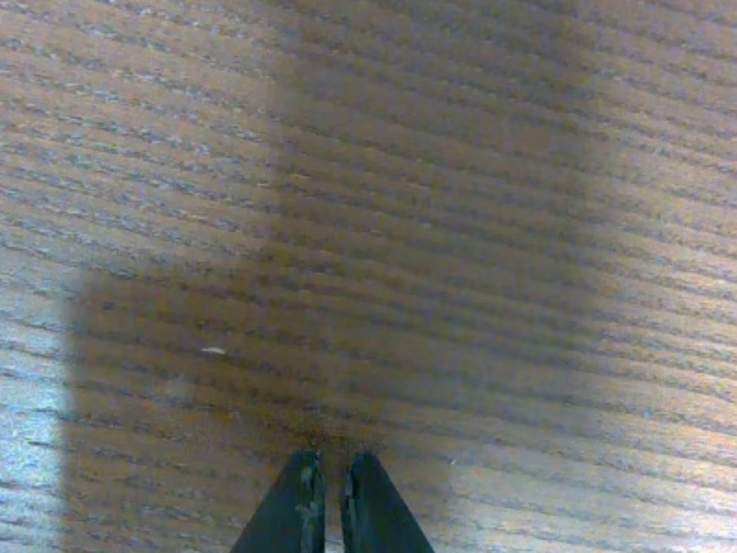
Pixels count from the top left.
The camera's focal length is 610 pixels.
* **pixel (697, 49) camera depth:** 10.7 centimetres
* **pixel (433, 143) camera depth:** 9.8 centimetres
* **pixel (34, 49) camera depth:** 8.5 centimetres
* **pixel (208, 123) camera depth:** 9.1 centimetres
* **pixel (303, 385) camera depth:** 9.7 centimetres
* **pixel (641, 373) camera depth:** 10.9 centimetres
